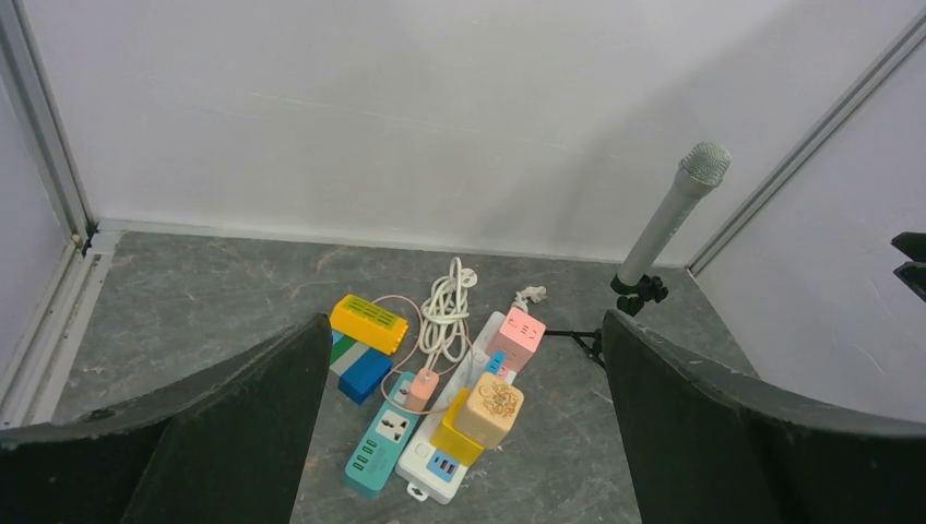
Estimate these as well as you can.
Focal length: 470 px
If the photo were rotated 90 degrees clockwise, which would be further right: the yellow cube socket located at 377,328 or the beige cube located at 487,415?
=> The yellow cube socket
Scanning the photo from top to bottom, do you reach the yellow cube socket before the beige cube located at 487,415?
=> Yes
